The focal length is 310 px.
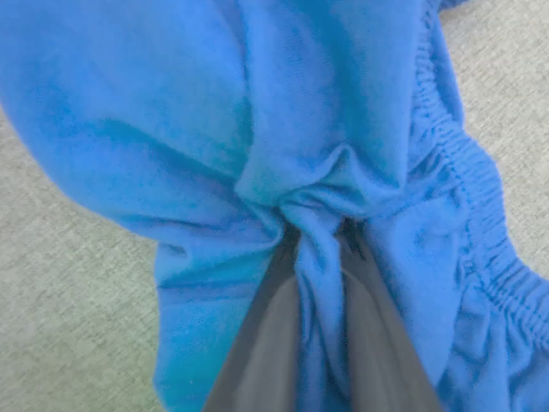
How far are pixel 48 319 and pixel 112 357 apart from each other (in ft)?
0.080

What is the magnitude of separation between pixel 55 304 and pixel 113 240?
0.028 metres

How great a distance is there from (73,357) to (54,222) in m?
0.044

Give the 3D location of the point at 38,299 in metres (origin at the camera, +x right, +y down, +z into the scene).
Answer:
(-0.077, 0.031, 0.109)

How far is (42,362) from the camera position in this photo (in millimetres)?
109

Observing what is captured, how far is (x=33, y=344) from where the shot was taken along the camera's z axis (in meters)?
0.109

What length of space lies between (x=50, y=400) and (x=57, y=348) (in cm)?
1.8

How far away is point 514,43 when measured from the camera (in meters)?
0.109

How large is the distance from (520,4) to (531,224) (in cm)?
9.0

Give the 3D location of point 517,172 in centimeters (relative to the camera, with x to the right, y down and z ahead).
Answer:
(9.4, -1.3, 10.9)

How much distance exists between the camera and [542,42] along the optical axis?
109 millimetres

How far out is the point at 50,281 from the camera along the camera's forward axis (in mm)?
109

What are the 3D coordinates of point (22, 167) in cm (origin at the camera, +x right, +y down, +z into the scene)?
(-8.4, -1.3, 11.1)

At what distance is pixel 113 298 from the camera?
4.28 inches

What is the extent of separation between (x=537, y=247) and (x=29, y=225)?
0.182 meters

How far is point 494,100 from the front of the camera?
0.356 ft

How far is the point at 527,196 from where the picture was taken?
0.356 ft

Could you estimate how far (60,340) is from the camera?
10.9 centimetres
